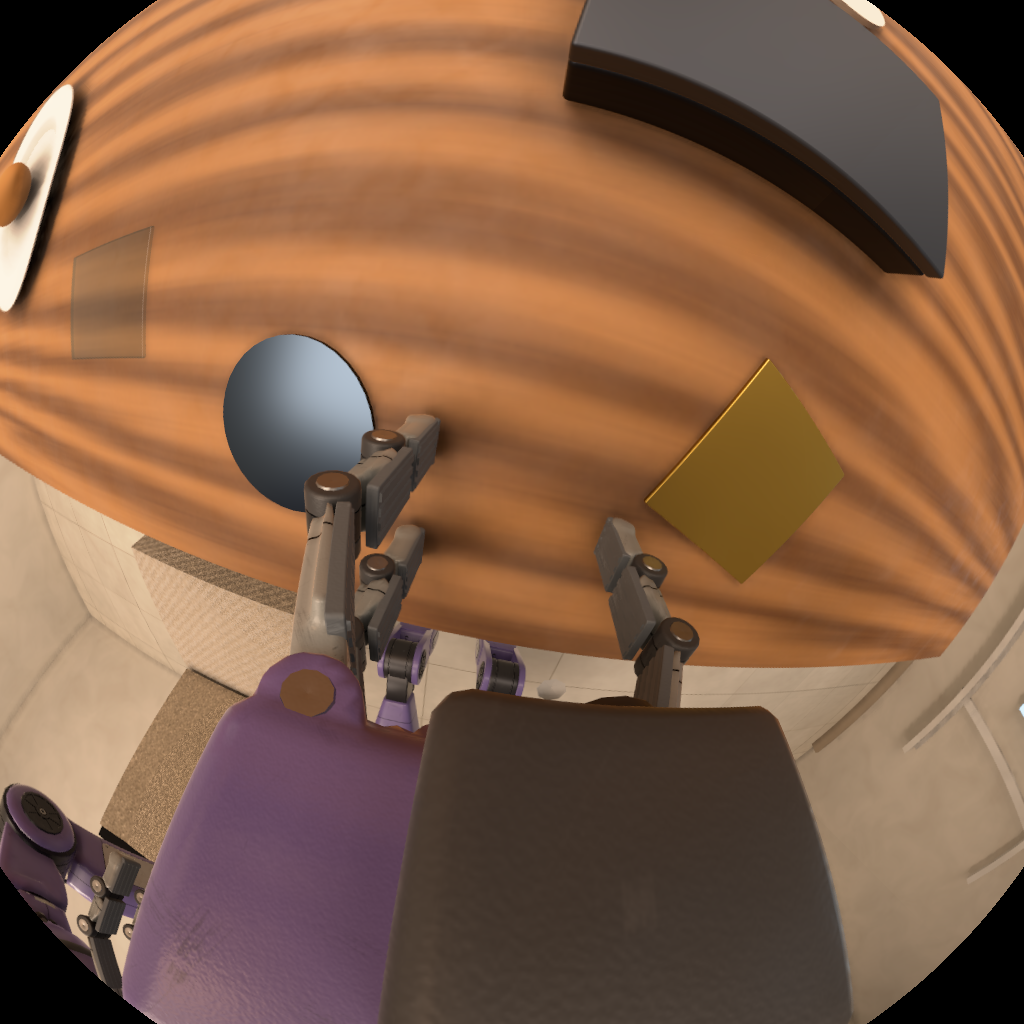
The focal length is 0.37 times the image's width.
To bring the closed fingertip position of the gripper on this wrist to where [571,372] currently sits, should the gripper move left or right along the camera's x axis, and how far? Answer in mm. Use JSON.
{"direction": "right", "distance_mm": 22}

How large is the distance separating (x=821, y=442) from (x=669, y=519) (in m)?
0.094

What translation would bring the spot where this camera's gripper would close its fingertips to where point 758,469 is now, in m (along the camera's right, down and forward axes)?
(0.117, -0.031, 0.000)

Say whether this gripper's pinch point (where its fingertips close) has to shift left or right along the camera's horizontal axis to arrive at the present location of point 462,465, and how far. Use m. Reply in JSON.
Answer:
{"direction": "left", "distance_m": 0.023}

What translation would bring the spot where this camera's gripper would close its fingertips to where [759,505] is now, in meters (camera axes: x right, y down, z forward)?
(0.125, -0.013, 0.009)

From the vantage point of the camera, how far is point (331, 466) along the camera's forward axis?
0.531 ft

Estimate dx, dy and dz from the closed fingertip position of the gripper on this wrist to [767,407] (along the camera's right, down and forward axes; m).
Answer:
(0.114, -0.057, -0.015)

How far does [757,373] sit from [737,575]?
11.2 centimetres

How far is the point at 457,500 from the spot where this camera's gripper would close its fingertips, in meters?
0.035

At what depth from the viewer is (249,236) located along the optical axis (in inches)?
4.27

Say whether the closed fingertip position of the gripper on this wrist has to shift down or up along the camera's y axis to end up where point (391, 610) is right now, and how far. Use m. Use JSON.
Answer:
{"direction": "down", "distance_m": 0.027}

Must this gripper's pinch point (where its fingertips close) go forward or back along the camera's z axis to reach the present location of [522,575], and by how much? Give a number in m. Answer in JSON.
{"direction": "forward", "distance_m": 0.038}

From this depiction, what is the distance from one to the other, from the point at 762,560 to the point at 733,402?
0.316ft

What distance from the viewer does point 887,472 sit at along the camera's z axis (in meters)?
0.149

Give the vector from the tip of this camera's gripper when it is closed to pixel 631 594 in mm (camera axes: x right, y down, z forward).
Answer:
(40, 19, -30)

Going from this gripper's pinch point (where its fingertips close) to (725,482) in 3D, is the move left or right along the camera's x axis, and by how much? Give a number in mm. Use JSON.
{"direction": "right", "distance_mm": 100}

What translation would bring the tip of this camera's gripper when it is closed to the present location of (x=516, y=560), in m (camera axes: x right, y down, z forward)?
(0.001, 0.014, 0.033)

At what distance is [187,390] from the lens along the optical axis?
0.144 metres

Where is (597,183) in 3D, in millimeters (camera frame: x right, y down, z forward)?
(33, -125, 102)

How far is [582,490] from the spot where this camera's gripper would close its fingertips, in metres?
0.038
